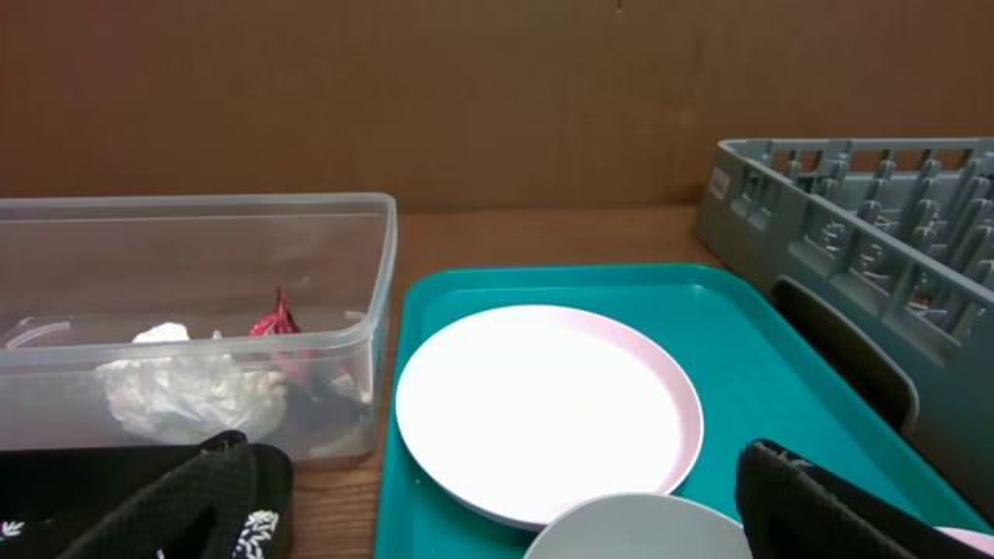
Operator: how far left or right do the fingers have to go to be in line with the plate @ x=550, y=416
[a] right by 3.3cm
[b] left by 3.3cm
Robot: a
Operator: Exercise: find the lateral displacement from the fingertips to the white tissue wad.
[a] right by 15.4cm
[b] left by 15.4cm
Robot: b
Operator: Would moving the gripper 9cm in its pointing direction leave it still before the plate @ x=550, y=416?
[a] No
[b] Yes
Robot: b
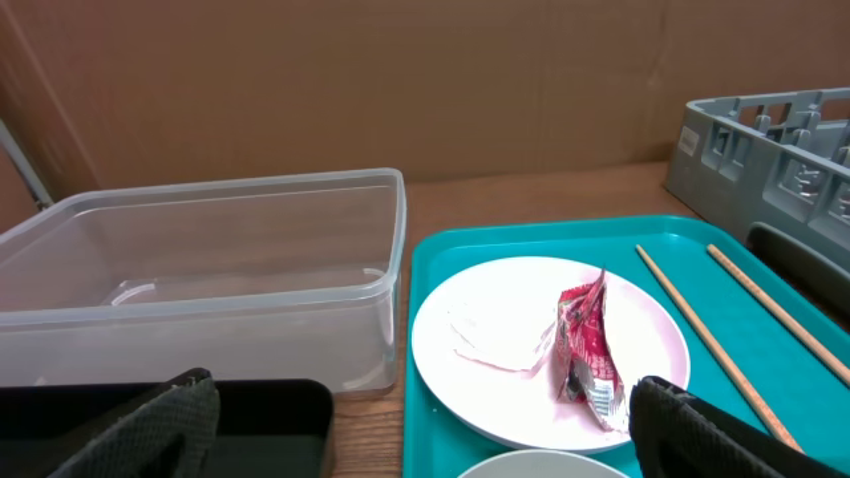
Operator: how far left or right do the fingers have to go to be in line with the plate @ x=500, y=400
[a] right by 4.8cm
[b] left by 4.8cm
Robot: a
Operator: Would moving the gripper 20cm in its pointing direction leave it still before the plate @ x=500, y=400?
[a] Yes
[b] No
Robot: b
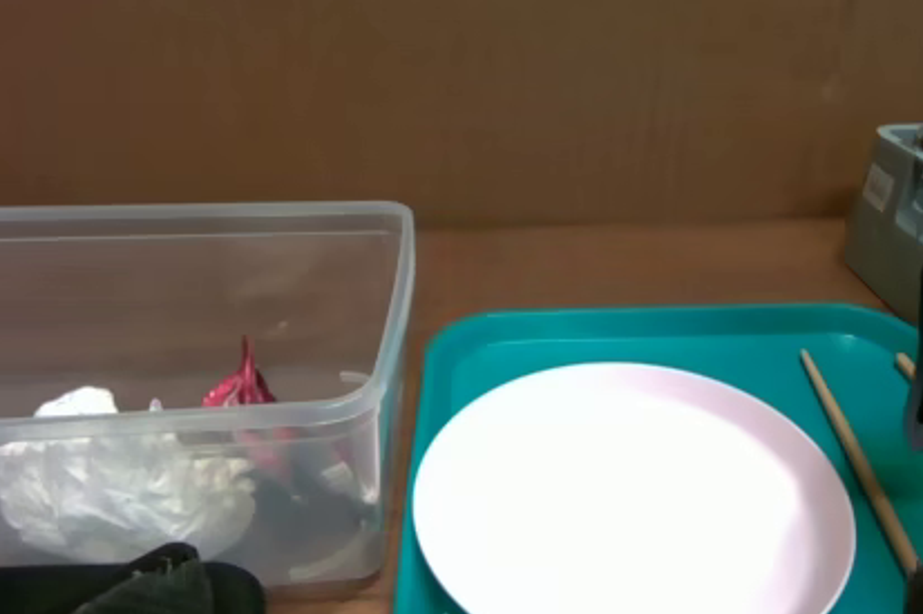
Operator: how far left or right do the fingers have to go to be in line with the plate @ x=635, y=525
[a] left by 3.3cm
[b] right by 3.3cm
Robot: b
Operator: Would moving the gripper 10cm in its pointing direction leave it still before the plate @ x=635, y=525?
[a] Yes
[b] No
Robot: a
